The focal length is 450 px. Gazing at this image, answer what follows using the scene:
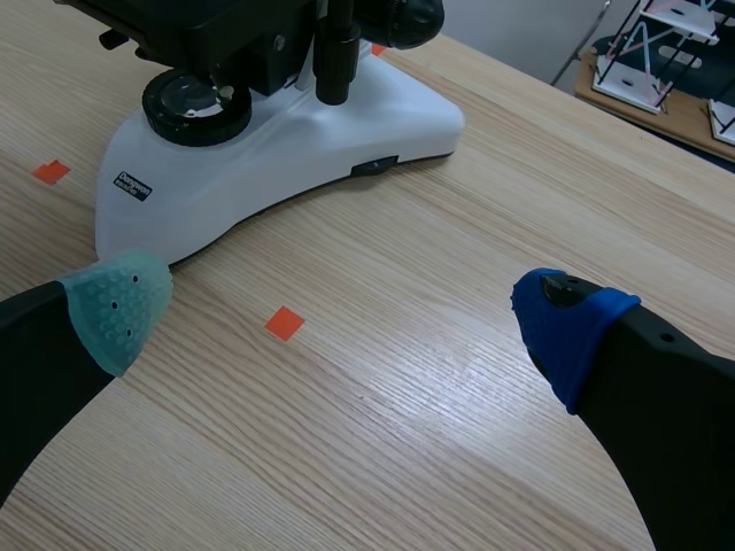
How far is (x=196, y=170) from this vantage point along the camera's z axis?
273mm

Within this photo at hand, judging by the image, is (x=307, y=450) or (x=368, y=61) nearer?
(x=307, y=450)

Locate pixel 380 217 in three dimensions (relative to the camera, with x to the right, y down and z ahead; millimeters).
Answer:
(5, -44, 360)

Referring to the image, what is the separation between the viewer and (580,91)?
39.99 inches

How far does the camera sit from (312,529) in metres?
0.24

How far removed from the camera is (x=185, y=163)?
273 mm

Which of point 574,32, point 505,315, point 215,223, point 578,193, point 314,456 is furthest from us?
point 574,32

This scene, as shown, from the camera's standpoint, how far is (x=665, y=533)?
72mm

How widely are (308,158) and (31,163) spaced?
215 mm

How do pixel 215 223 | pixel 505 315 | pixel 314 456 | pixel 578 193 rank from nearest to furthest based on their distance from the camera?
pixel 314 456 < pixel 215 223 < pixel 505 315 < pixel 578 193

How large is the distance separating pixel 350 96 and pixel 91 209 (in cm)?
20.8

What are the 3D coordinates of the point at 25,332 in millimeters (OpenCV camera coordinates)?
(-59, 10, 75)

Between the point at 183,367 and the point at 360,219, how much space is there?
0.17 metres

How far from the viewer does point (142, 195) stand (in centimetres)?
27.1

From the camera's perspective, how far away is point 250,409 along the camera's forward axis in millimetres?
271

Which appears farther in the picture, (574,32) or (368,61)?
(574,32)

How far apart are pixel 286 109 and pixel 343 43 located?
68mm

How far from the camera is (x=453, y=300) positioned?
0.33 m

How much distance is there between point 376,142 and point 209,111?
0.12 meters

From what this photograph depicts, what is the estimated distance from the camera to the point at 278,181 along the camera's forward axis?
31.5 cm

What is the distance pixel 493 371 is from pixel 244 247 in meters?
0.20

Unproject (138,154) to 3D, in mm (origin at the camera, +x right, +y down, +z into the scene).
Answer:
(-146, -74, 276)

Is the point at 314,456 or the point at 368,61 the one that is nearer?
the point at 314,456
